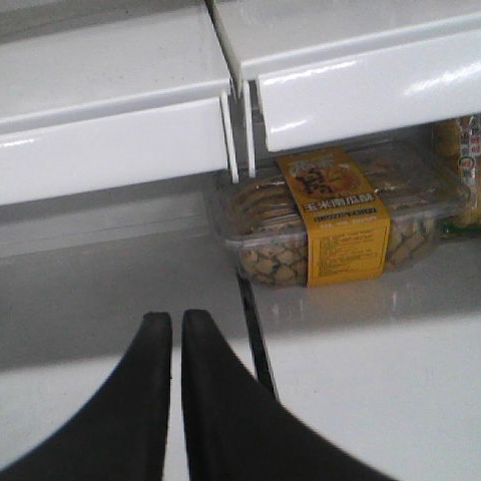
Query: How much do the fingers need to go left or right to get in line with the yellow label seen at (x=335, y=214), in cm? Just the number. Use signs: + is left.
Result: -15
Query: The yellow label seen at (x=335, y=214): still ahead of the fingertips after they advance 10 cm in the direction they face? Reply YES or NO.
Result: YES
